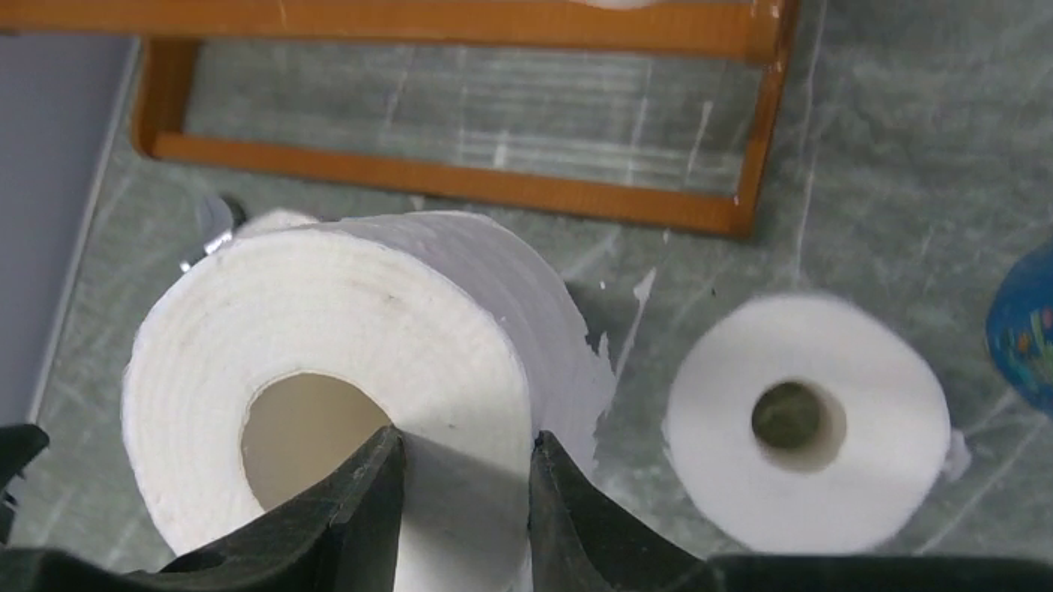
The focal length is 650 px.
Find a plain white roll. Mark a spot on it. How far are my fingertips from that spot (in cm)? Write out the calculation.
Where the fingertips would meet: pixel (465, 438), depth ≈ 14.9 cm
Plain white roll: pixel (821, 498), depth ≈ 27.1 cm
Forward = object depth − fingertip depth = 27.1 − 14.9 = 12.2 cm
Right of the fingertips ≈ 14.4 cm
Down from the fingertips ≈ 4.1 cm
Total distance = √(forward² + right² + down²) = √(12.2² + 14.4² + 4.1²) = 19.3 cm
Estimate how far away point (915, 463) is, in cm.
25.9
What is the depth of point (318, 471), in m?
0.16
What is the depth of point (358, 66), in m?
0.50
